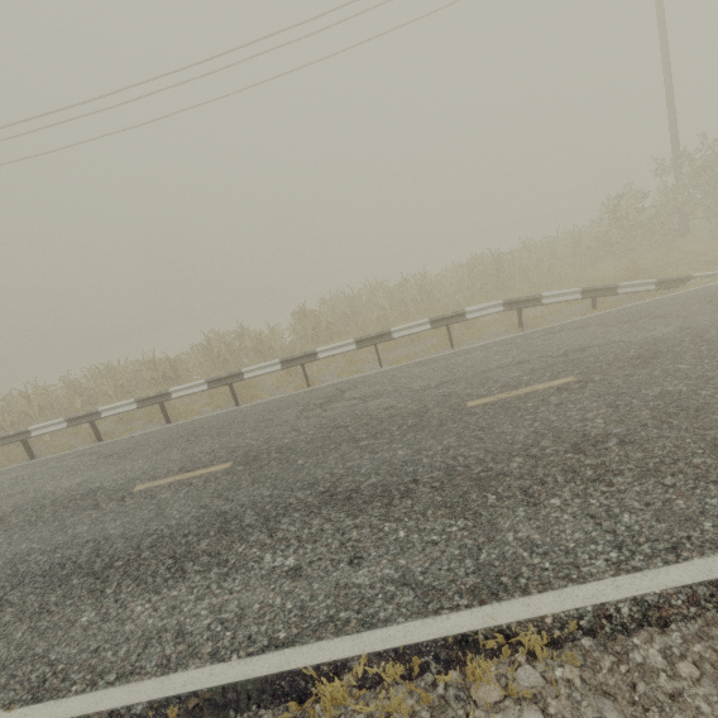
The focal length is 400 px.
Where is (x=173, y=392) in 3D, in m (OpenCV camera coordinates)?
(-4.95, 0.88, 10.81)

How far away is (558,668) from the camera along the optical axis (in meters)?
2.87

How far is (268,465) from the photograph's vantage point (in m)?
6.50

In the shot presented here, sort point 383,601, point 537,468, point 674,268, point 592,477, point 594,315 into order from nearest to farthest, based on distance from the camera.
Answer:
point 383,601
point 592,477
point 537,468
point 594,315
point 674,268

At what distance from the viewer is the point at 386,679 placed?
306cm

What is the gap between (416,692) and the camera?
9.74 feet

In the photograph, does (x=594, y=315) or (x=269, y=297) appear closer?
(x=594, y=315)

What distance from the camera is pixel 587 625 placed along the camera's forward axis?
119 inches

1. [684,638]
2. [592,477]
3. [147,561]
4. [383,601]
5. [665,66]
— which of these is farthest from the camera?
[665,66]

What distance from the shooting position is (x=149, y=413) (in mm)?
12760

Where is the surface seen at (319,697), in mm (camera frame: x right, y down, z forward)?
(-303, 2542, 3120)

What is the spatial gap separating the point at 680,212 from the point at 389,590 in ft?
60.1

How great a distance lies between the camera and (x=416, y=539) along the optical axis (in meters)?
4.16

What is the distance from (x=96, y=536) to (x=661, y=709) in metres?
6.53

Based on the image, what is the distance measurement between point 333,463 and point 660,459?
398 centimetres

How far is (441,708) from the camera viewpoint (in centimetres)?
285

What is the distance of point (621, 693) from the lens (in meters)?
2.66

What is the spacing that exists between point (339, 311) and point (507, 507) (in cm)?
1352

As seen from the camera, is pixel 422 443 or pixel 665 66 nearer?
pixel 422 443

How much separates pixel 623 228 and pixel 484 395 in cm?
1304

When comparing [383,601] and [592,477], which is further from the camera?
[592,477]

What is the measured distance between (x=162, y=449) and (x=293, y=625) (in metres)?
6.24
